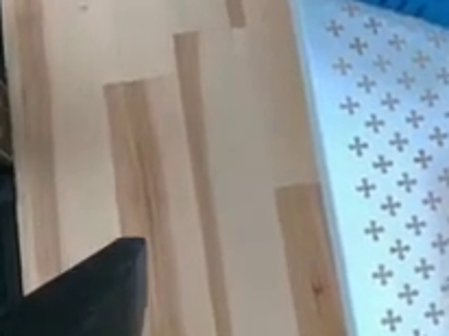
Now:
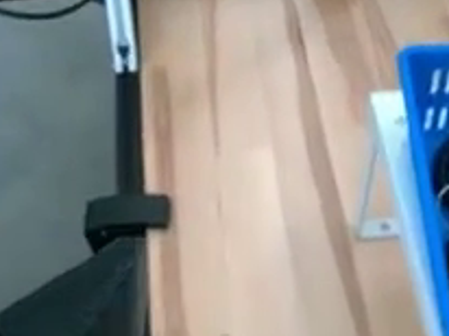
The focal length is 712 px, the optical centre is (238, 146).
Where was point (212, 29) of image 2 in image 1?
out of view
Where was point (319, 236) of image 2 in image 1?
out of view
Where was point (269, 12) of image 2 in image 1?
out of view
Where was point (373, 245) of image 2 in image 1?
out of view
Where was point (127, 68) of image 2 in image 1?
out of view
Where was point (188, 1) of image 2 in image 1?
out of view
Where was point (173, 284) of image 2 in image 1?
out of view
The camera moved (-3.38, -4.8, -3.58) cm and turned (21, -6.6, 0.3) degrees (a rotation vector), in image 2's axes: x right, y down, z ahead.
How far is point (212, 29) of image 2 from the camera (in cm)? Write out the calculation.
In image 1: out of view, so can't triangulate
Depth by eye: about 63.7 cm
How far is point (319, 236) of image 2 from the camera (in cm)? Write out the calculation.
In image 1: out of view, so can't triangulate
Depth by eye: about 50.7 cm
